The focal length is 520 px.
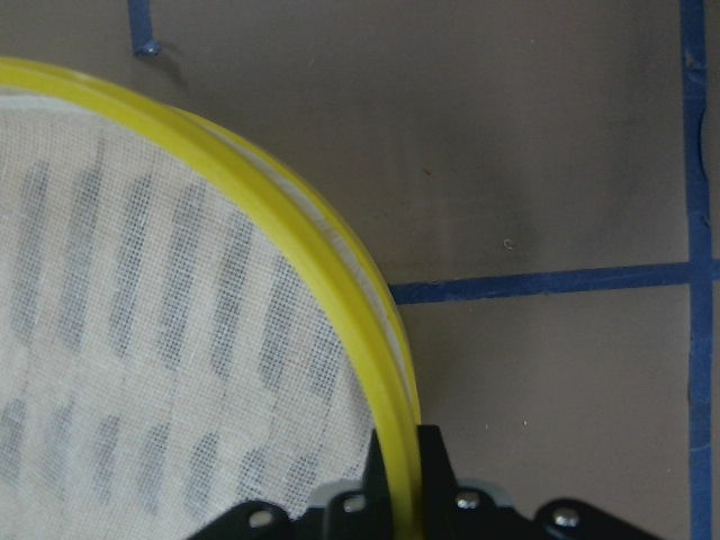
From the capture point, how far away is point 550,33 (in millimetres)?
227

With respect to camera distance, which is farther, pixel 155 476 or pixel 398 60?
pixel 398 60

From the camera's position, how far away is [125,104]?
112 millimetres

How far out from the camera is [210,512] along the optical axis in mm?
163

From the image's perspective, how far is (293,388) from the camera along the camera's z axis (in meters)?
0.15

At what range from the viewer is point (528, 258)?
0.24m

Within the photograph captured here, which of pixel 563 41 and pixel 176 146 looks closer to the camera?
pixel 176 146

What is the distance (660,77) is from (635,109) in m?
0.02

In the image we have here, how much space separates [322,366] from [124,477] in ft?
0.25

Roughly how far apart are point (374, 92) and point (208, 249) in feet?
0.40

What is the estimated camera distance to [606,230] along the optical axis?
236 millimetres

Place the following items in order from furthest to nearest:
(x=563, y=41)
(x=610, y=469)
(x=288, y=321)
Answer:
(x=610, y=469) > (x=563, y=41) > (x=288, y=321)

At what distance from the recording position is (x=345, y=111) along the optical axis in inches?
9.35

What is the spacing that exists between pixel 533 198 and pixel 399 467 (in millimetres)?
159

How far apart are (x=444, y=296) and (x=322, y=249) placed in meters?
0.14

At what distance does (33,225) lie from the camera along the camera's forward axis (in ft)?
0.52

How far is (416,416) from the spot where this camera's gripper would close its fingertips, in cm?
1.9

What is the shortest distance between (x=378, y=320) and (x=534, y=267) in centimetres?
14.4

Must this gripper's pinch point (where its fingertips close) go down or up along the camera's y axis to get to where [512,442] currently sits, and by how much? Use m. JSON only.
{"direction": "down", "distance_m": 0.025}

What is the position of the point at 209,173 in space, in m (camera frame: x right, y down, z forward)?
(-0.032, -0.020, 0.109)

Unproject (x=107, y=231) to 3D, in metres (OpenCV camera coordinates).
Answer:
(-0.076, -0.012, 0.156)

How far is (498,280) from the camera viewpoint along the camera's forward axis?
0.24 m

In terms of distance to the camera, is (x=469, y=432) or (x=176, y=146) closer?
(x=176, y=146)

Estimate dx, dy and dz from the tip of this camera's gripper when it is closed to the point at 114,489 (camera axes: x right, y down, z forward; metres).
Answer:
(-0.092, 0.013, 0.008)

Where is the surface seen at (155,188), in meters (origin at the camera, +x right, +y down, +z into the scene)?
(-0.060, -0.024, 0.151)

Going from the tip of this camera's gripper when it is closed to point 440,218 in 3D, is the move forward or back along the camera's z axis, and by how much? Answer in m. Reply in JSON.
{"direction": "forward", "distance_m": 0.080}

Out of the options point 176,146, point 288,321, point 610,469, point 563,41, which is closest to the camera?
point 176,146
